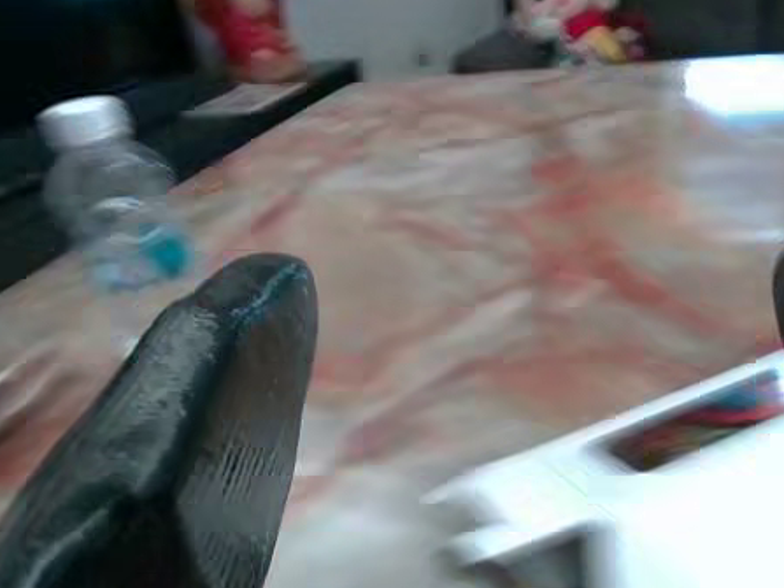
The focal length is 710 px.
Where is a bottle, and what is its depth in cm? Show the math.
Location: (107, 185)
Opposite edges: (79, 99), (144, 288)
Apparent size = √((144 − 79)² + (288 − 99)²) = 200 px
True size ≈ 9.5 cm
Depth = focal length × true size ÷ apparent size = 710 × 9.5 ÷ 200 = 33.7 cm
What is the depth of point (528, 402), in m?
0.315
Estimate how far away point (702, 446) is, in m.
0.237
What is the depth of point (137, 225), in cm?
35.8
